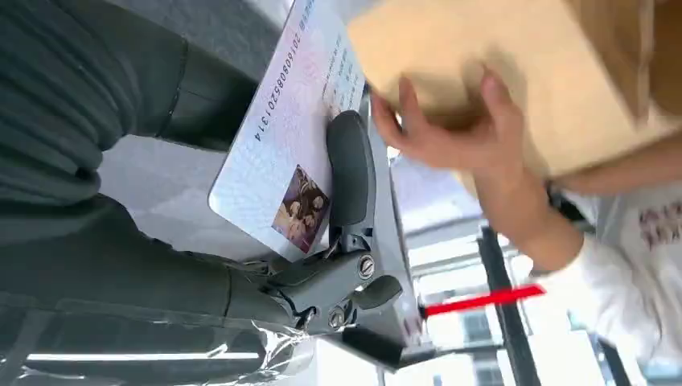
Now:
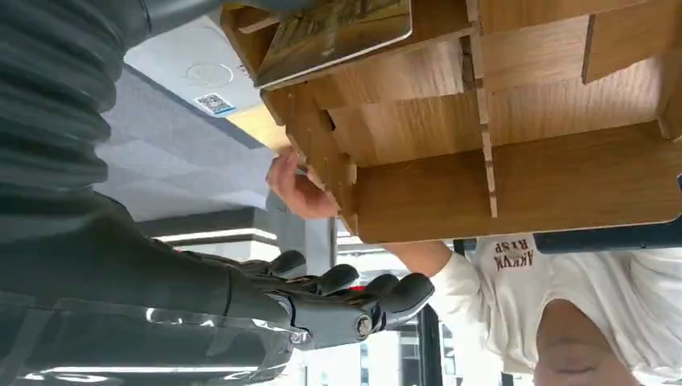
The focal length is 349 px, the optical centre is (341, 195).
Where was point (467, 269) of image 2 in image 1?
[606, 252]
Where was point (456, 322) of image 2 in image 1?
[610, 323]
